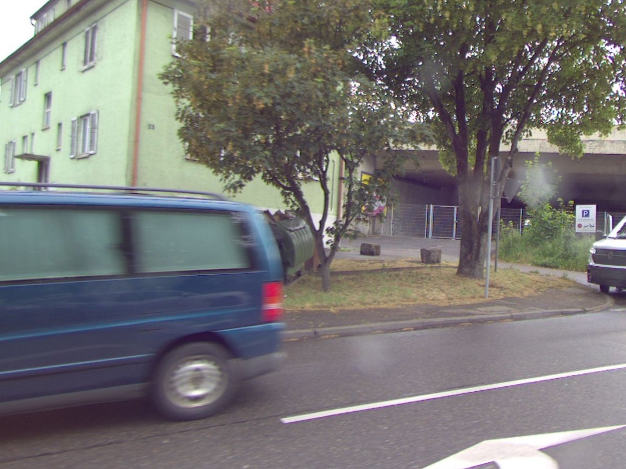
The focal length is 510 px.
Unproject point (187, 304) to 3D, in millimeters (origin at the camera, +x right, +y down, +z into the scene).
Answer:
(-1019, 561, 4442)

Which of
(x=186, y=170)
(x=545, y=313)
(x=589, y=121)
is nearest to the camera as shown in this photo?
(x=545, y=313)

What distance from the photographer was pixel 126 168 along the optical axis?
15555 millimetres

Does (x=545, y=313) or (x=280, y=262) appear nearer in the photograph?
(x=280, y=262)

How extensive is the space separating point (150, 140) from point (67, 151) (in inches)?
188

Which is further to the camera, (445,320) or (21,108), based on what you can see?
(21,108)

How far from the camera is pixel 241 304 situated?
15.1ft

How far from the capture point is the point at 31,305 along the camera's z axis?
405cm

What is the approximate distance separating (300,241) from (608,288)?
11067 mm

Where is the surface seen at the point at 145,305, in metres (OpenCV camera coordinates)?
(-1.31, 0.54, 4.32)

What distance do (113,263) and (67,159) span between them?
16.6 m

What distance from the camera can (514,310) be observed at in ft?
31.4

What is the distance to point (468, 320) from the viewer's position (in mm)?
8976

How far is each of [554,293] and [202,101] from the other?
340 inches

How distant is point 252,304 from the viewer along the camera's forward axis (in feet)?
15.2

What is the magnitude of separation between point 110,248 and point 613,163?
34.9 metres

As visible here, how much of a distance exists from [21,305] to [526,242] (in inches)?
873

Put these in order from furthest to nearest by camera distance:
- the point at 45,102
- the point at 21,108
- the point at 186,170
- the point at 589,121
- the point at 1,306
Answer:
the point at 21,108 → the point at 45,102 → the point at 186,170 → the point at 589,121 → the point at 1,306

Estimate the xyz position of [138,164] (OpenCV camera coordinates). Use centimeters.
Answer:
(-499, -194, 1579)

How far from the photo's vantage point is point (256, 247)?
476 centimetres

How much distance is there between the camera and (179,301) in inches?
174

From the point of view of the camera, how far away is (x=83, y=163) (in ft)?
58.5
